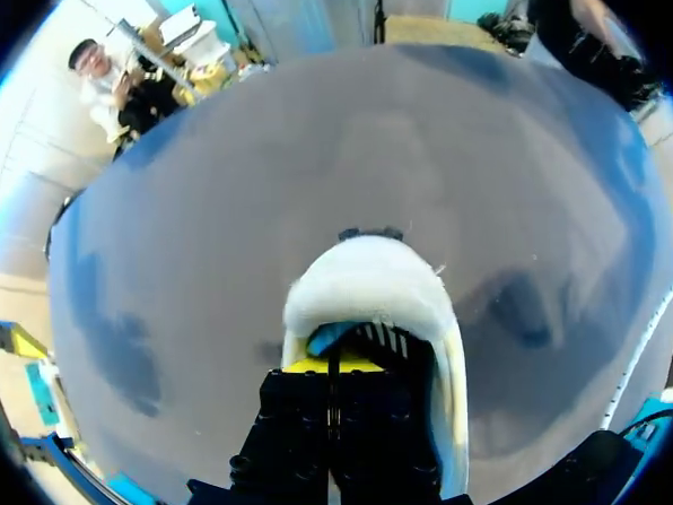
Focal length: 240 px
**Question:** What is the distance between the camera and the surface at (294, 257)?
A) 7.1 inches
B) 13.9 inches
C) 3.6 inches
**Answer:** A) 7.1 inches

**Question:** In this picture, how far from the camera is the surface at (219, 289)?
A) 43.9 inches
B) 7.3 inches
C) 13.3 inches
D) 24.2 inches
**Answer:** B) 7.3 inches

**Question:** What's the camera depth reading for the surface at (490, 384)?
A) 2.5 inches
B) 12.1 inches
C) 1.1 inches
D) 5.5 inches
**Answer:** D) 5.5 inches

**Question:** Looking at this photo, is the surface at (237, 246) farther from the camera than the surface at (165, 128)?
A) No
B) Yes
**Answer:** A) No

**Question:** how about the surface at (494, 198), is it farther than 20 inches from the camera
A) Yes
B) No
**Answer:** B) No

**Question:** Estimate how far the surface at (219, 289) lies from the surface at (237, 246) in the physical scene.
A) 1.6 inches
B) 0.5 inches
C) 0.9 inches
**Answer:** A) 1.6 inches

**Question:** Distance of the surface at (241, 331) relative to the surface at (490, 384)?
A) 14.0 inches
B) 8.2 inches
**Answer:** B) 8.2 inches

